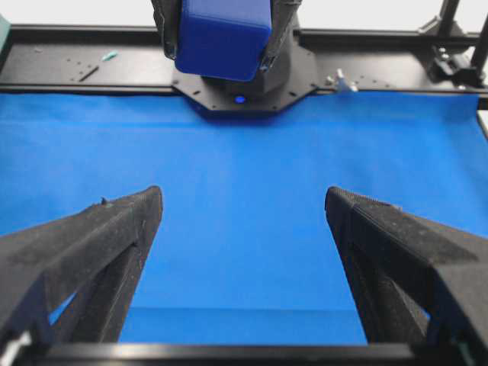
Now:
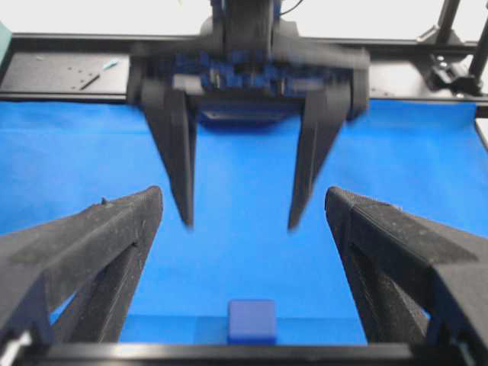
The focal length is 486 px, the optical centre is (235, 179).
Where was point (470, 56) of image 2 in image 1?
[472, 48]
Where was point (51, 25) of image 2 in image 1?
[50, 16]
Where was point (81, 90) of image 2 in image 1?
[81, 82]
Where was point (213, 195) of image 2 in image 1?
[212, 188]
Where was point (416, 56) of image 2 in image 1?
[418, 47]
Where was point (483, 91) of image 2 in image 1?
[485, 82]
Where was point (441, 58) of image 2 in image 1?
[443, 49]
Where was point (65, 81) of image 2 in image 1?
[64, 72]
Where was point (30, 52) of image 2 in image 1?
[28, 43]
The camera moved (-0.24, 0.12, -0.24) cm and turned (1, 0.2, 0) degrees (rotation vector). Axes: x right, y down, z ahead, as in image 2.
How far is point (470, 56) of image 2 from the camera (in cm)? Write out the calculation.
In image 1: (472, 48)
Lens distortion: small
With the camera's turn undone = (472, 48) rotated by (-1, -0.2, 0) degrees = (469, 57)
Disparity in x = 469 - 470 = -1 px, too small to triangulate
Depth by eye ≈ 79.3 cm
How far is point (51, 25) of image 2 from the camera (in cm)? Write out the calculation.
In image 1: (50, 16)
Lens distortion: small
With the camera's turn undone = (50, 16) rotated by (-1, -0.2, 0) degrees = (49, 25)
Disparity in x = 49 - 51 = -2 px, too small to triangulate
Depth by eye ≈ 86.5 cm
